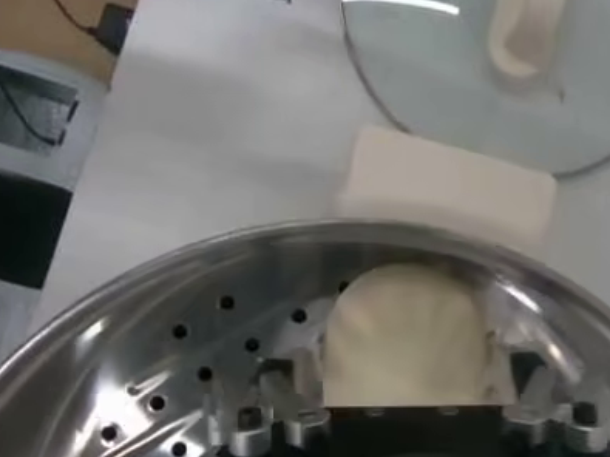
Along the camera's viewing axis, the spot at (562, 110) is 14.3 in out.
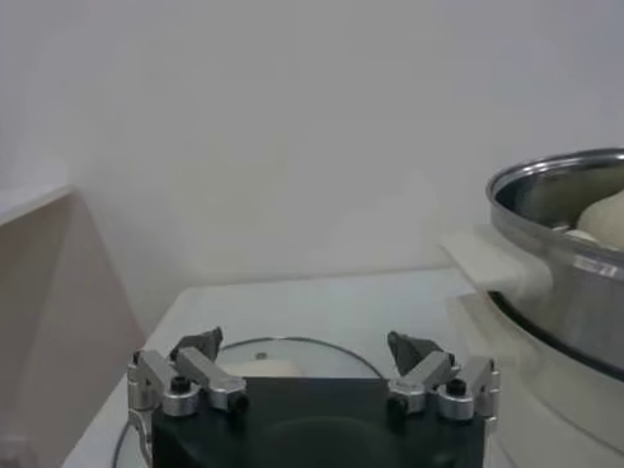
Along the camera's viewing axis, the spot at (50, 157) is 26.1 in out.
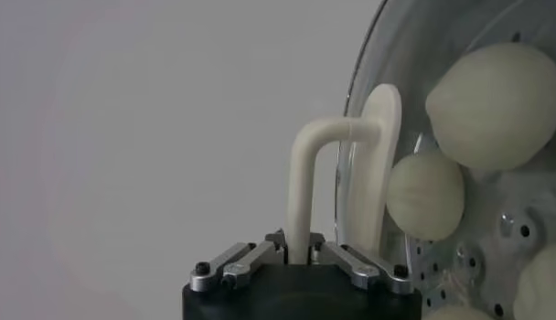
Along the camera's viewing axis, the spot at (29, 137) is 19.5 in out.
